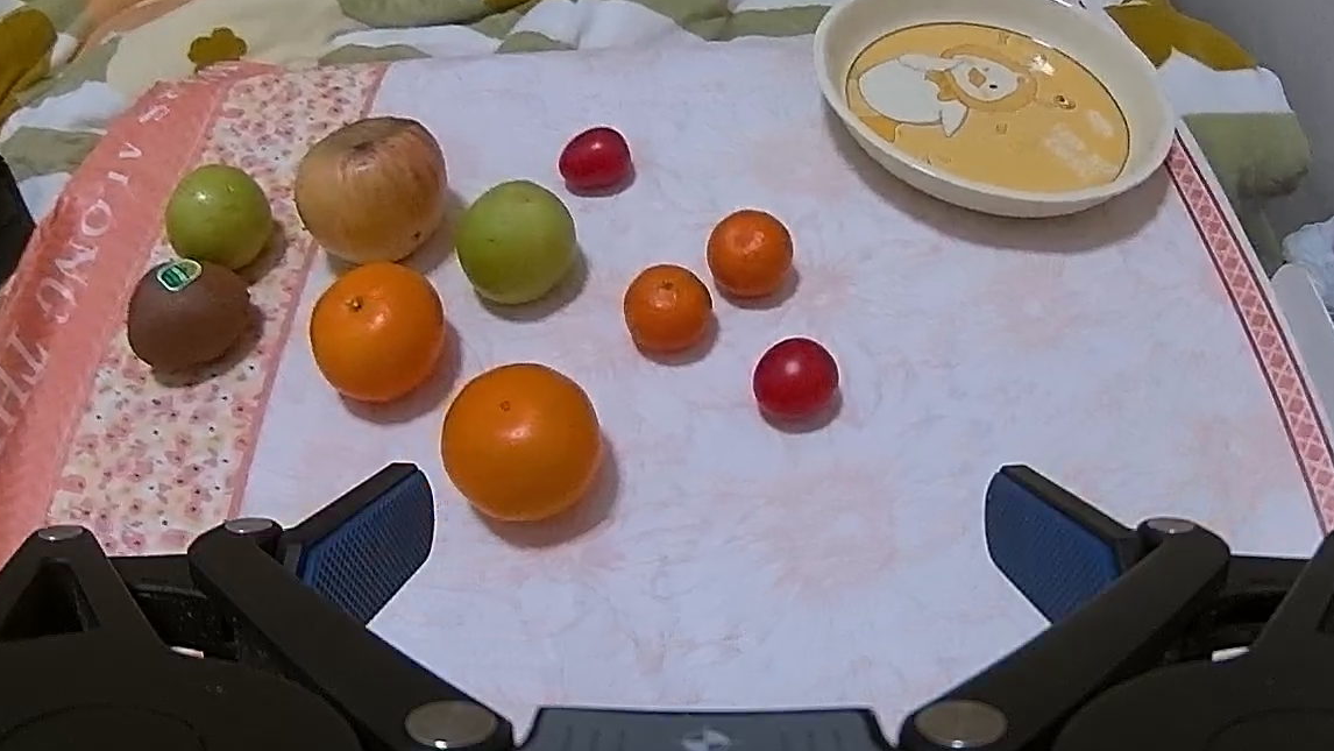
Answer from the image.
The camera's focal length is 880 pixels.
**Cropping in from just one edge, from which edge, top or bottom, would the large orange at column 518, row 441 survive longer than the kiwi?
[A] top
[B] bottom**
A

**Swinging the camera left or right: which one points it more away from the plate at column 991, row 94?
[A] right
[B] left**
B

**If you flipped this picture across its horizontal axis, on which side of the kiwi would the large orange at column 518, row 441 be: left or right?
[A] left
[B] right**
B

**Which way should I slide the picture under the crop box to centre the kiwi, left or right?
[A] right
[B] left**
A

